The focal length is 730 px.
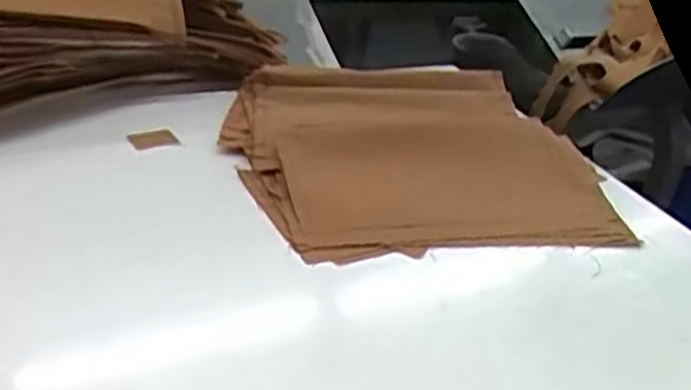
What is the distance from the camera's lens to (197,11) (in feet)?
1.96

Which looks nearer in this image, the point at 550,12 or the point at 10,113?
the point at 10,113

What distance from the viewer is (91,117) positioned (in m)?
0.54

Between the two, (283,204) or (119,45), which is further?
(119,45)

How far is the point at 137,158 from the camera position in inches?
20.31

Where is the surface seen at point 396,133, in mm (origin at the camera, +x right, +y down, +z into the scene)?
(37, -45, 537)

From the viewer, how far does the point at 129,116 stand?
0.56 meters

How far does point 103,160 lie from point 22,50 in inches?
4.08

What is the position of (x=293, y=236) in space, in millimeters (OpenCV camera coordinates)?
(-32, 26, 450)

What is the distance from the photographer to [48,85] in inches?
20.57

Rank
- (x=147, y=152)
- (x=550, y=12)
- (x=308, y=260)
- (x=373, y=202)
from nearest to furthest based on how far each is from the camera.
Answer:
1. (x=308, y=260)
2. (x=373, y=202)
3. (x=147, y=152)
4. (x=550, y=12)

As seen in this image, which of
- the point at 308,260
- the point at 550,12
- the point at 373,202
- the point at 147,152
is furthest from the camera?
the point at 550,12

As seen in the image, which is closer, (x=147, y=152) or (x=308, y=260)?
(x=308, y=260)

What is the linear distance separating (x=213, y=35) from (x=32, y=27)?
144 millimetres

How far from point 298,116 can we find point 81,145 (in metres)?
0.15

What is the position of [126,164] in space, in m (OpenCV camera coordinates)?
(-0.151, -0.021, 0.502)

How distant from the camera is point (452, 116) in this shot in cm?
56.6

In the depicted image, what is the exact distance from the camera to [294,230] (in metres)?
0.46

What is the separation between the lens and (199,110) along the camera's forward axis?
59.0 centimetres

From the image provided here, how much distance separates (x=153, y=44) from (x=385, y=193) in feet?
0.75

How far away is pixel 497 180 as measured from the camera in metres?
0.52

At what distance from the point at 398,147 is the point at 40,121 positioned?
257 millimetres

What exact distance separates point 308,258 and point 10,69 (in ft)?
0.84
